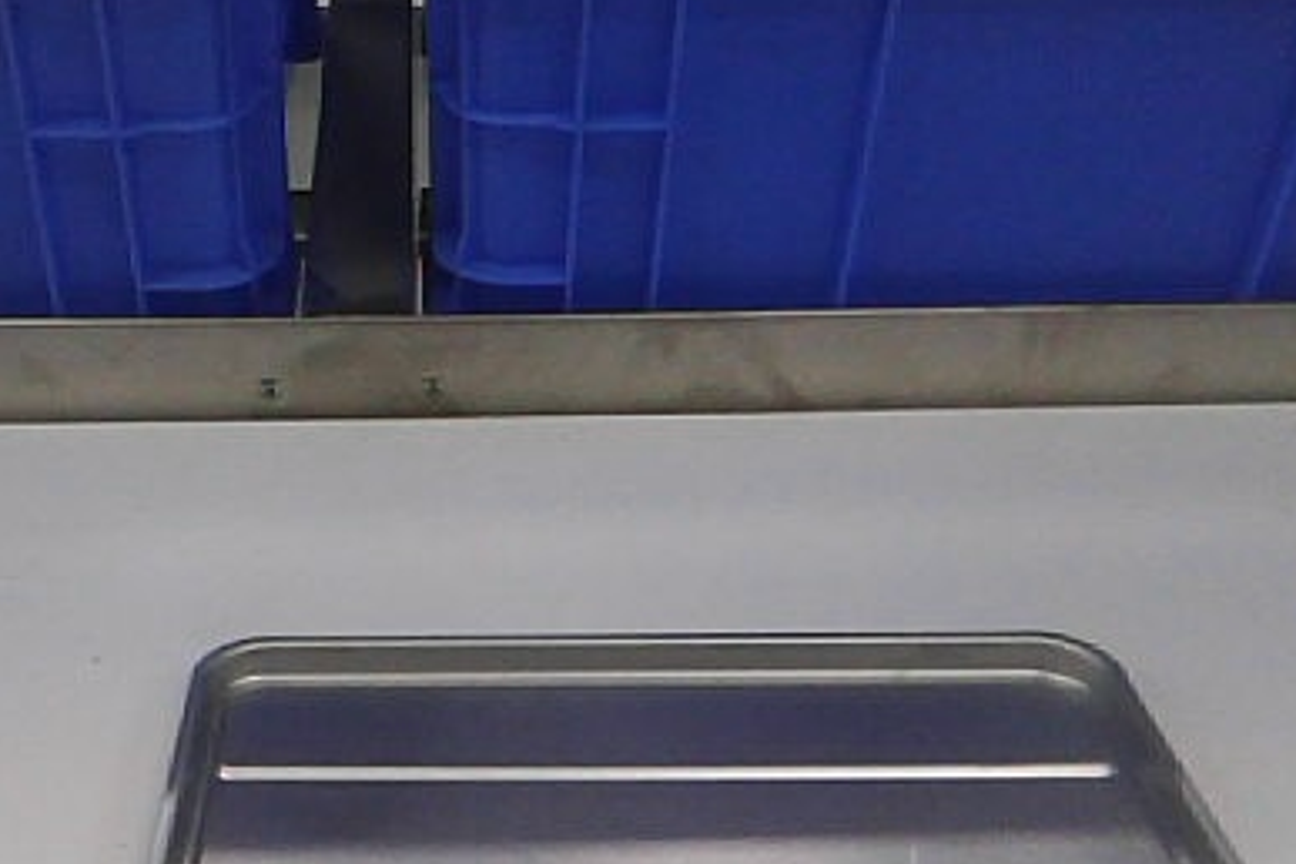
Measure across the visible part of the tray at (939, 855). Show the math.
Physical span ≈ 23.2 cm
Edges: (159, 853), (1230, 853)
Apparent span = 1230 − 159 = 1071 px
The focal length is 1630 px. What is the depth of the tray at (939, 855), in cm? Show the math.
Distance = focal length × physical span / apparent span = 1630 × 23.2 / 1071 = 35.3 cm
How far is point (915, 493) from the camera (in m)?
0.50
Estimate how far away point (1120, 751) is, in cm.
39.1
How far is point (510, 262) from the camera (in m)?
0.53
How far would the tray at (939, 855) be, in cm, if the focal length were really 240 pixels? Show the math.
Distance = focal length × physical span / apparent span = 240 × 23.2 / 1071 = 5.2 cm
